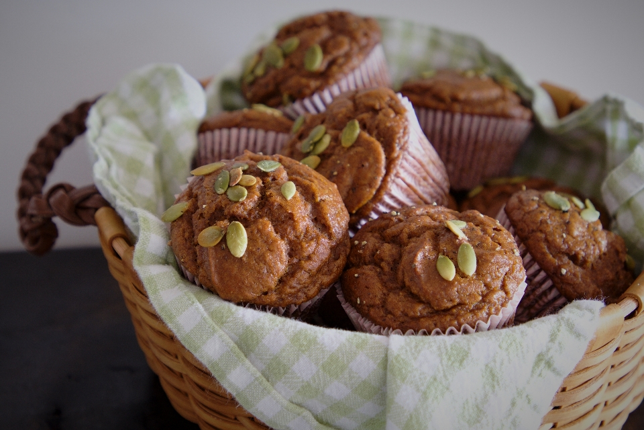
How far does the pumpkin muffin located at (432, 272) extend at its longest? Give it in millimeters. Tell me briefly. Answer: The longest visible dimension of the pumpkin muffin located at (432, 272) is 70mm.
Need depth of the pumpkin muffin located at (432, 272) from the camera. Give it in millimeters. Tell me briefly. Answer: In this image, the depth of the pumpkin muffin located at (432, 272) is roughly 269mm.
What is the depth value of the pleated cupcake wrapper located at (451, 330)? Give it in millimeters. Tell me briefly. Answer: The depth of the pleated cupcake wrapper located at (451, 330) is 263mm.
